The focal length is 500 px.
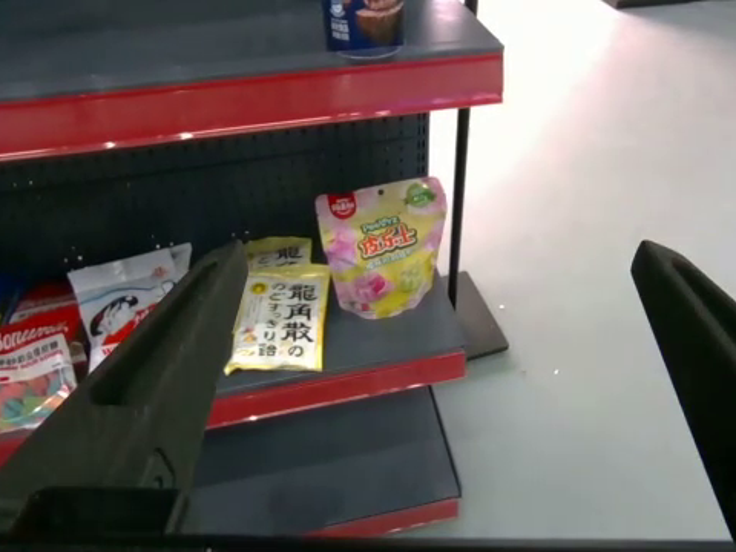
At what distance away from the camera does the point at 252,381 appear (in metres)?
0.690

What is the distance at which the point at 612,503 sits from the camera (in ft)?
3.603

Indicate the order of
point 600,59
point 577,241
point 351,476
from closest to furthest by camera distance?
1. point 351,476
2. point 577,241
3. point 600,59

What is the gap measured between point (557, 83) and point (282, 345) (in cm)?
222.7

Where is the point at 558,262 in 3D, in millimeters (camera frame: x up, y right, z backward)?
(41, 631, -1621)

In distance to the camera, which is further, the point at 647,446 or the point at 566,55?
the point at 566,55

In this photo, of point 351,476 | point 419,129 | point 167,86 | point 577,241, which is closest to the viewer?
point 167,86

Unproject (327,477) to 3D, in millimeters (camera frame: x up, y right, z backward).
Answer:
(-407, -78, -1023)

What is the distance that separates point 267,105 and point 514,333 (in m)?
1.193

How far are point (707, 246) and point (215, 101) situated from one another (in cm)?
181.3

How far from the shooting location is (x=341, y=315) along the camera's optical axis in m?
0.768

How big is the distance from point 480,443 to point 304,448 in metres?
0.428

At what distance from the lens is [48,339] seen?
709mm

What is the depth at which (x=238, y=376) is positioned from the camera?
0.696 meters

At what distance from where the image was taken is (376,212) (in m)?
0.660

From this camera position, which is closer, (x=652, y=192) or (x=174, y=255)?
(x=174, y=255)

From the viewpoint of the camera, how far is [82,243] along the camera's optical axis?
0.834m

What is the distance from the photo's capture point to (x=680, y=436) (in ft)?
3.921

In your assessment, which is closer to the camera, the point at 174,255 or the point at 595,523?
the point at 174,255

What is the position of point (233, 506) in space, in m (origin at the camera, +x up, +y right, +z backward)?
(-0.448, -0.256, -0.995)

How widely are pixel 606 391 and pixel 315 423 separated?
762mm

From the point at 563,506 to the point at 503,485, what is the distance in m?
0.135

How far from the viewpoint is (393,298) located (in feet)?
2.433
